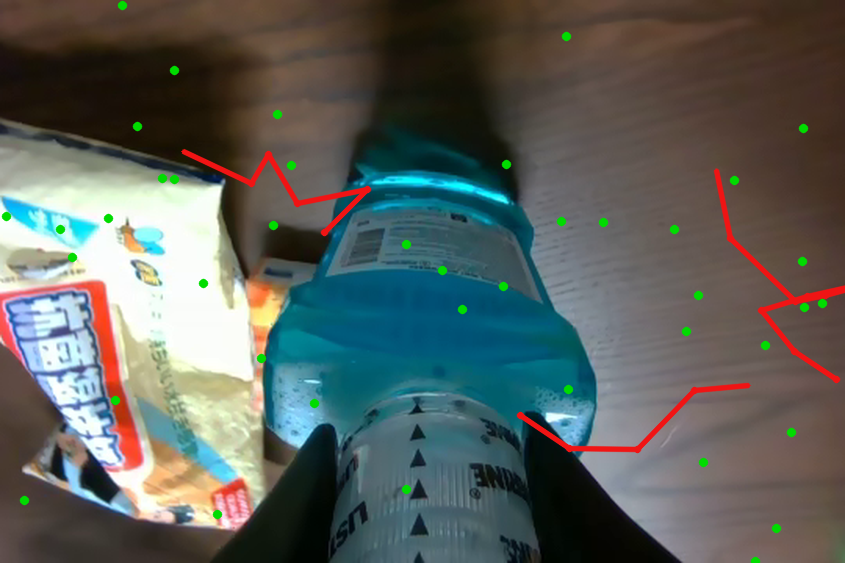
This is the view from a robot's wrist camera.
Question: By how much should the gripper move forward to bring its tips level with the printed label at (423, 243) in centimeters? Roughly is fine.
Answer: 6

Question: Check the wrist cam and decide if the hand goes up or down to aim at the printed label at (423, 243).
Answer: up

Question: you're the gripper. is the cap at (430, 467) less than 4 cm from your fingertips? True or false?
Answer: true

